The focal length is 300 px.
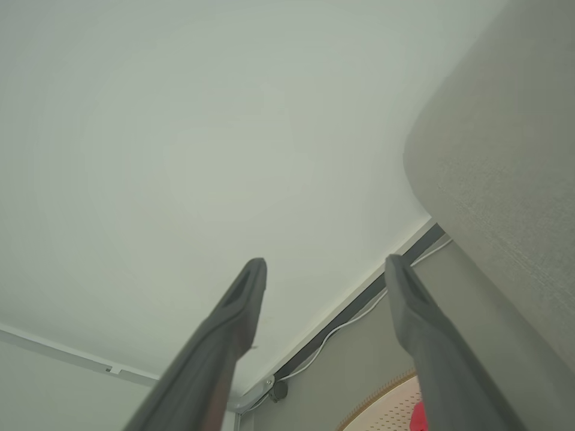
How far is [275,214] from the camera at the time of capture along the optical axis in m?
0.664

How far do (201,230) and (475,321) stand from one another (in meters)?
0.590

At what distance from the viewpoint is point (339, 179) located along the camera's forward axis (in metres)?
0.627

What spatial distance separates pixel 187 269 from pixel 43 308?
1.236 feet

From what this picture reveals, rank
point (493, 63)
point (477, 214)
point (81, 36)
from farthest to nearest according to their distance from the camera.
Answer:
1. point (81, 36)
2. point (493, 63)
3. point (477, 214)

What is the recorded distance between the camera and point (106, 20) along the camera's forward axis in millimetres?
468

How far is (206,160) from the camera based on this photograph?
0.592 metres

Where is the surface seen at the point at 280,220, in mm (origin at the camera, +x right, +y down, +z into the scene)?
(-16, 12, 674)

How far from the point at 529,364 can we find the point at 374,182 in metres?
0.422

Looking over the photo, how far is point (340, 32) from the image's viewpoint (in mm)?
484

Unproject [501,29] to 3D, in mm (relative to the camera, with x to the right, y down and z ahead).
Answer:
(265, -233, 331)

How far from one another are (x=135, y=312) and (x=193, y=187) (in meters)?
0.403

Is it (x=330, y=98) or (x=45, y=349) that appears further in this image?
(x=45, y=349)

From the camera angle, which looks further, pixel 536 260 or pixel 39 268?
pixel 39 268

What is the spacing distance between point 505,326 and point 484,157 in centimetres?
37.8

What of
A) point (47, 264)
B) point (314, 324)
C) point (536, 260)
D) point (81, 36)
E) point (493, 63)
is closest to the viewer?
point (536, 260)

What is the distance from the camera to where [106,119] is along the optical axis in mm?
546

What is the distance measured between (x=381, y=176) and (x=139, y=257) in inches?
22.50

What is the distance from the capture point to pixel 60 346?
82.6 cm

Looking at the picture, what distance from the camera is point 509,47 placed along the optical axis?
289 mm

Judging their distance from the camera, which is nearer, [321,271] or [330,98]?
[330,98]

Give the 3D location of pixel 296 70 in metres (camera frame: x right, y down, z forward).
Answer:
(0.015, -0.253, 0.513)

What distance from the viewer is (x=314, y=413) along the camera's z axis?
763 mm
